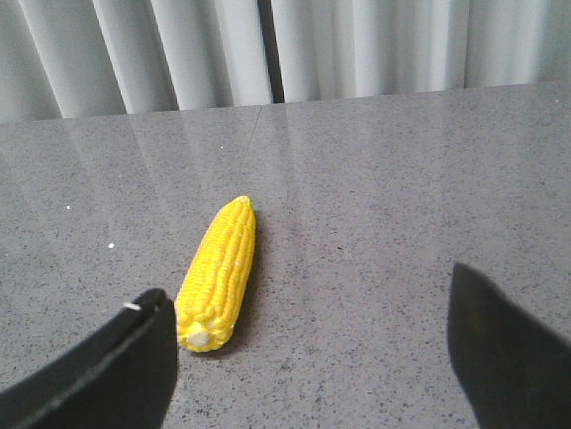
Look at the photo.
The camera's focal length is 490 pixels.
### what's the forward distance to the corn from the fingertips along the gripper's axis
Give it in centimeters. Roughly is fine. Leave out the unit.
20

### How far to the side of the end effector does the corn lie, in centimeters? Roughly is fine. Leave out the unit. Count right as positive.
-7

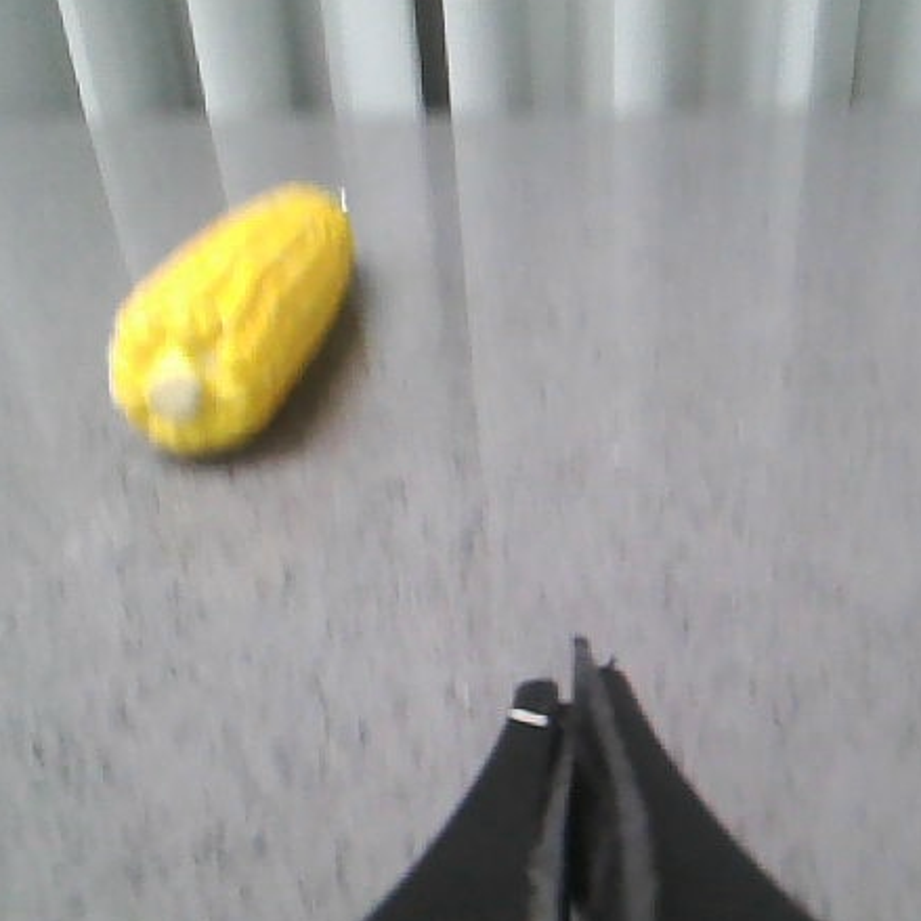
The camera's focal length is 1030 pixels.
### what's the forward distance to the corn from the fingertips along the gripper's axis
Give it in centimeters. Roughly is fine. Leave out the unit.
19

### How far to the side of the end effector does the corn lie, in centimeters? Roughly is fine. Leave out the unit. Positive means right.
-10

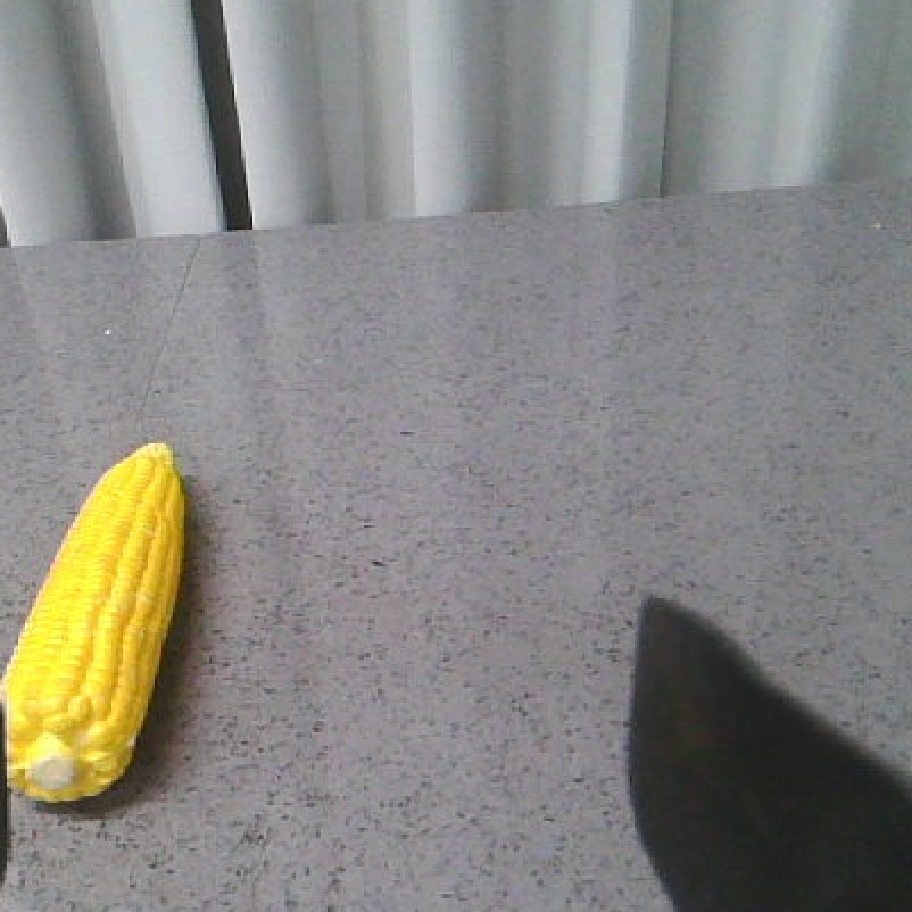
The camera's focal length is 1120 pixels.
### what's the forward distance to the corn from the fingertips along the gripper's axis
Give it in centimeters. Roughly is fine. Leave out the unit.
20

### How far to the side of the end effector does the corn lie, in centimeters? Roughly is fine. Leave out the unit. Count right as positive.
-7

